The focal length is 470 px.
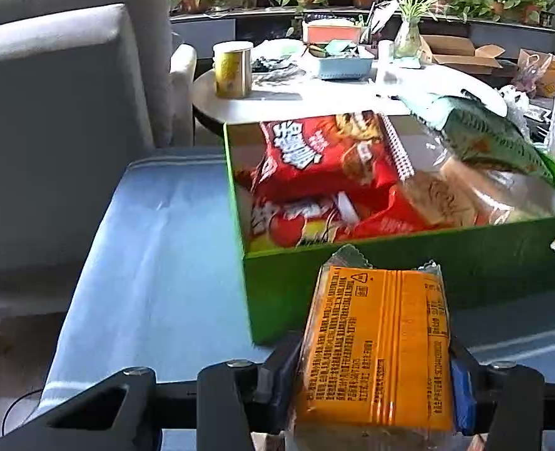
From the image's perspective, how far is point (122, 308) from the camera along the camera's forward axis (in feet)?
1.045

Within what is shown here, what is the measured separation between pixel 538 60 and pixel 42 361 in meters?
2.793

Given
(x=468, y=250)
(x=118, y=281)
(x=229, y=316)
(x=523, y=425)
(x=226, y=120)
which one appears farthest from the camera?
(x=226, y=120)

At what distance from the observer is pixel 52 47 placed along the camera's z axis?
0.451 m

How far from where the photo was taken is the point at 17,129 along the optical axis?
530mm

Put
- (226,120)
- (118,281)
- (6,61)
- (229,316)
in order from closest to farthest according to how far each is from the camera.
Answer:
(229,316) < (118,281) < (6,61) < (226,120)

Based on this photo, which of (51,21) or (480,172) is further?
(51,21)

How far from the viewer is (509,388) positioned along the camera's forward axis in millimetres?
83

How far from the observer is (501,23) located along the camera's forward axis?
2.366 meters

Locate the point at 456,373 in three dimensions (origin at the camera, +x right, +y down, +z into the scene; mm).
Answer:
(44, 37, 108)

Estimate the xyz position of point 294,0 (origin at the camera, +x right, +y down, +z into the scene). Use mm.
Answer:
(49, -1193, 2310)

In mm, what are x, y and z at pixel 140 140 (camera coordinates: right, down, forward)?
(-190, -115, 620)

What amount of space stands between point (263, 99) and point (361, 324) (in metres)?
0.926

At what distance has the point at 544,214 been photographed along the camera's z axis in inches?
12.72

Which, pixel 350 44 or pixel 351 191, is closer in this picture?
pixel 351 191

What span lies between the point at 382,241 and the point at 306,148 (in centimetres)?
11.3

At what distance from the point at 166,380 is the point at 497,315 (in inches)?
8.79

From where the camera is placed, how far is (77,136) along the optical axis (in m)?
0.568

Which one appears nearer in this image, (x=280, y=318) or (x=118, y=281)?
(x=280, y=318)

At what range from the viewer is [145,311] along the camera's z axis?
316 mm

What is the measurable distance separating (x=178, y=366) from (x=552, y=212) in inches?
11.85

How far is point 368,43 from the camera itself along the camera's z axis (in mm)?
1320

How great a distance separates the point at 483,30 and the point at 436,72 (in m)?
1.589
